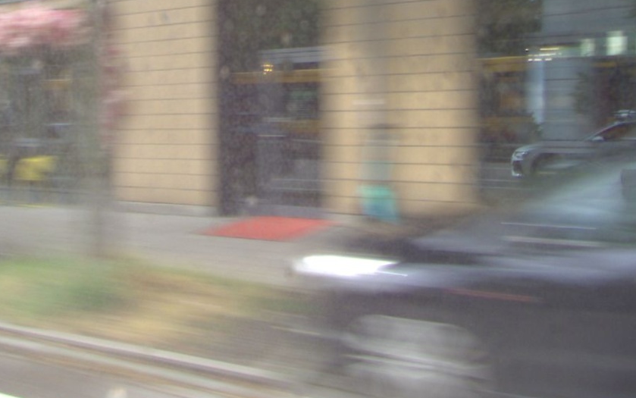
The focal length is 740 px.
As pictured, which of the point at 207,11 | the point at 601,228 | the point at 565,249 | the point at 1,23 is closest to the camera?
the point at 565,249

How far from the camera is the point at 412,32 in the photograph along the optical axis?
867cm

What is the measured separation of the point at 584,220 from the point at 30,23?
31.5 ft

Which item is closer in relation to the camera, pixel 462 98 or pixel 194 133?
pixel 462 98

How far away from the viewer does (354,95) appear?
905 cm

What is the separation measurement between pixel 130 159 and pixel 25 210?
1.77 metres

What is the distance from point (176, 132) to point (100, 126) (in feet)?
14.3

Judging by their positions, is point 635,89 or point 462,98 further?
point 635,89

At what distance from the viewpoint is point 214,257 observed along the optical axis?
7.59m

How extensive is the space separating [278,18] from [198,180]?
19.2 ft

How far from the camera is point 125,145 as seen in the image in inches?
415

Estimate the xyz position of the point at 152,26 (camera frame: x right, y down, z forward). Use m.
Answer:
(-2.33, -2.33, 10.16)

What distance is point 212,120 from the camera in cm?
1002

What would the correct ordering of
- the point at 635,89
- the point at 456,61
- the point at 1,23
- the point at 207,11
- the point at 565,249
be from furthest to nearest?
the point at 635,89
the point at 1,23
the point at 207,11
the point at 456,61
the point at 565,249

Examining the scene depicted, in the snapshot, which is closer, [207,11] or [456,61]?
[456,61]

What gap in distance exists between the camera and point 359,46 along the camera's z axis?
29.3 ft

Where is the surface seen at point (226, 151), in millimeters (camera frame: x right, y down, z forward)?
(-1286, -635, 10298)

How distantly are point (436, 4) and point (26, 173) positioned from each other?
6596 mm

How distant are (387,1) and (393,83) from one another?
91cm

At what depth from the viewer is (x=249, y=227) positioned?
9103mm

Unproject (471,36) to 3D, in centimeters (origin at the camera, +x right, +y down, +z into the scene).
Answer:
(175, -181, 873)

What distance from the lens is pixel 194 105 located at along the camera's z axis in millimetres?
10020

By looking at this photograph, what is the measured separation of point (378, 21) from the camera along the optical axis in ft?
28.8
